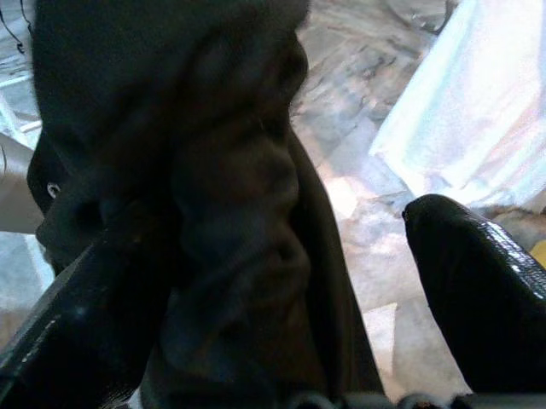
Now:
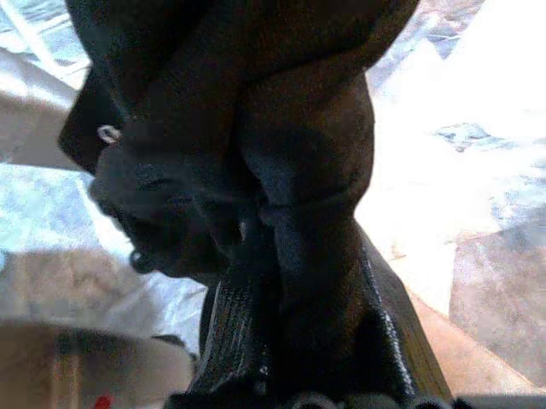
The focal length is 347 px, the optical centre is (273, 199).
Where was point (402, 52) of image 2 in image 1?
[347, 127]
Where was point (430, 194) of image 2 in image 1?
[372, 255]
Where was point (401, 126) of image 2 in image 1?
[347, 193]
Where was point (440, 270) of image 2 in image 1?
[383, 327]
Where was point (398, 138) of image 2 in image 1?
[344, 203]
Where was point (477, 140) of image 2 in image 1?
hidden
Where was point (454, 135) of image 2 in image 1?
[392, 202]
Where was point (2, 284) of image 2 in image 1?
out of view
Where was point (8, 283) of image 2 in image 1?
out of view
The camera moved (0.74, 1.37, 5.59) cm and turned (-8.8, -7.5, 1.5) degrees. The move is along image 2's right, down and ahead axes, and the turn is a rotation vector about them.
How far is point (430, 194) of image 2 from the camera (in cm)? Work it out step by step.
Match in image 1: (372, 255)
Lens distortion: small
Without the rotation = (372, 255) rotated by (8.8, 7.5, -1.5) degrees = (423, 199)
Disparity in x = 423 - 430 = -7 px, too small to triangulate
Estimated depth ≈ 83.1 cm
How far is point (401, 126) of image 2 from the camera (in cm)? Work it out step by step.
Match in image 1: (347, 193)
Lens distortion: small
Without the rotation = (347, 193) rotated by (8.8, 7.5, -1.5) degrees = (397, 135)
Disparity in y = 135 - 126 = 9 px, too small to triangulate
Estimated depth ≈ 92.4 cm
